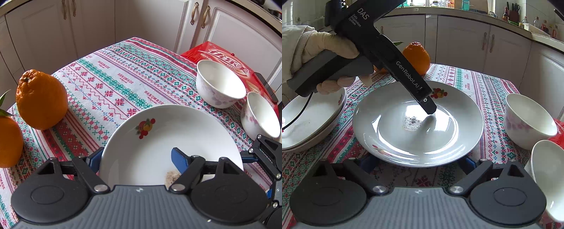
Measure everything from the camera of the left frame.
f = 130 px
What's the distance to the tablecloth near <112, 83> from the camera position (m)?

approx. 0.240 m

Distance of the surface at <58, 172> from the lens (m)?

approx. 0.073 m

farther from camera: the plate near <176, 133> than the surface at <81, 211>?

yes

Give me the direct distance from the tablecloth near <112, 83> to the plate near <176, 133>. I need it in m.

approx. 0.150 m

